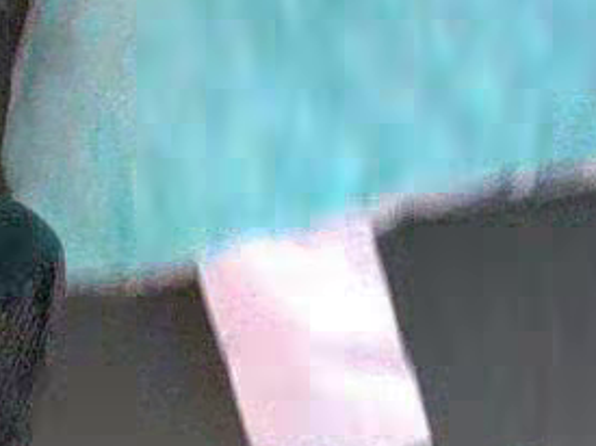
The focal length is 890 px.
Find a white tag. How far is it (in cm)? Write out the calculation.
Location: (302, 312)
Edges: (236, 394), (403, 346)
Size in pixels = √((403 − 236)² + (394 − 346)²) = 174 px
Physical size ≈ 4.3 cm
Distance from the camera = focal length × physical size ÷ size in pixels = 890 × 4.3 ÷ 174 = 22.0 cm
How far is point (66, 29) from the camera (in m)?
0.189
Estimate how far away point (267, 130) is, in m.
0.184
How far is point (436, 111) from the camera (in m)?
0.195
